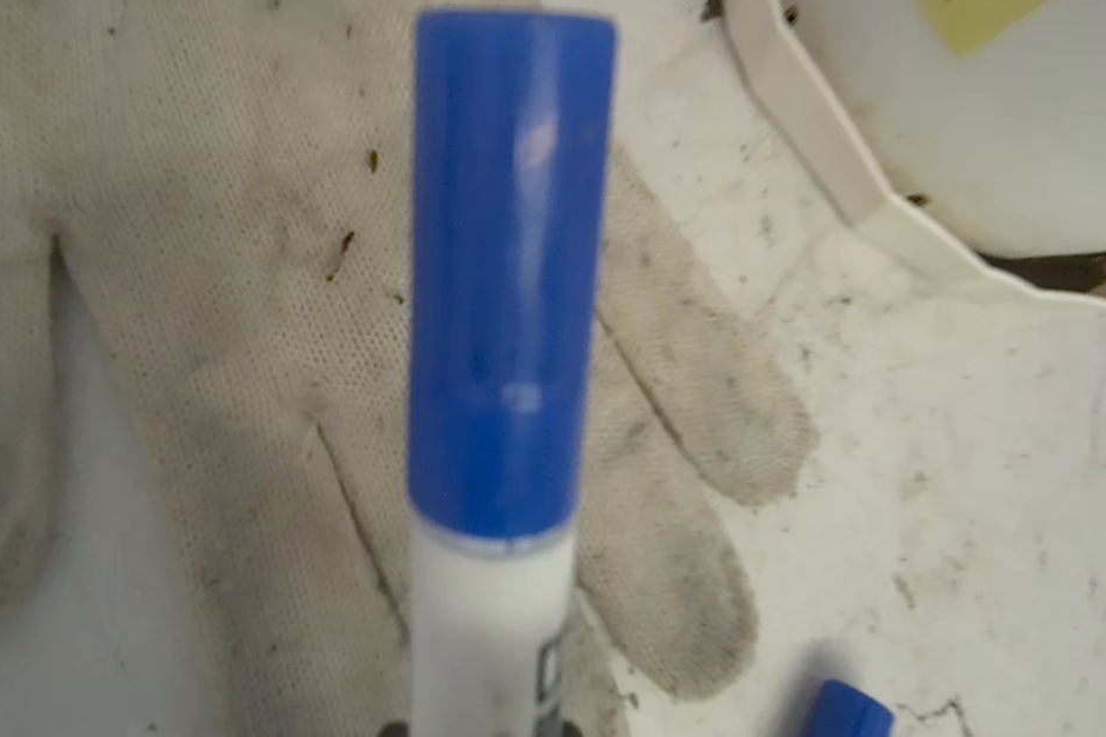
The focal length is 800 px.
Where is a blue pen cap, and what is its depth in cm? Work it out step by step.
Location: (517, 74)
Edges: (500, 538), (517, 11)
Apparent span = √((517 − 500)² + (538 − 11)²) = 527 px
Physical span ≈ 3.4 cm
Distance from the camera = focal length × physical span / apparent span = 800 × 3.4 / 527 = 5.2 cm
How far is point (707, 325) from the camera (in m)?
0.159
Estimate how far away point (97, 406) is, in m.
0.131
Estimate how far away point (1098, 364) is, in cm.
19.3
